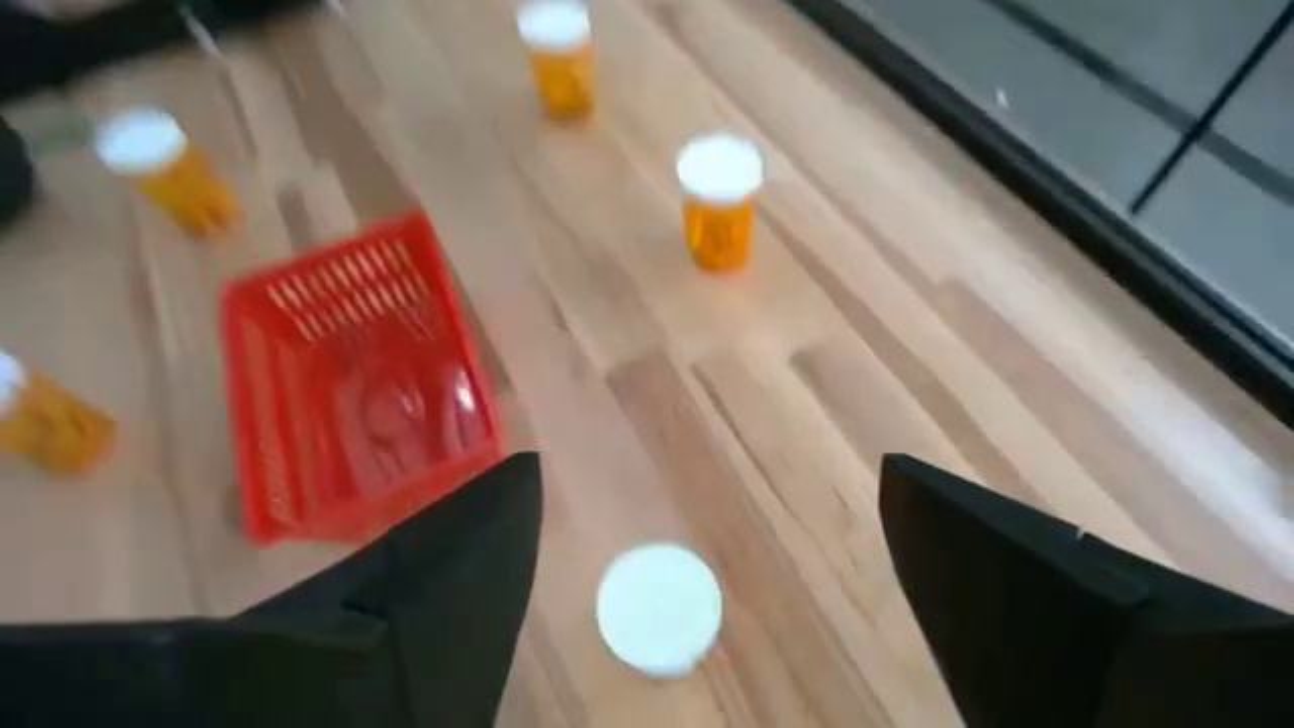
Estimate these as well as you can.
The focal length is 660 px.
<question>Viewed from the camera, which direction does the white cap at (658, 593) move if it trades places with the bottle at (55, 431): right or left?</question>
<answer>Left.</answer>
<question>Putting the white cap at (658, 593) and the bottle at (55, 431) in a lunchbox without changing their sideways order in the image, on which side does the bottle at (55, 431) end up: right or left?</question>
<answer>Left.</answer>
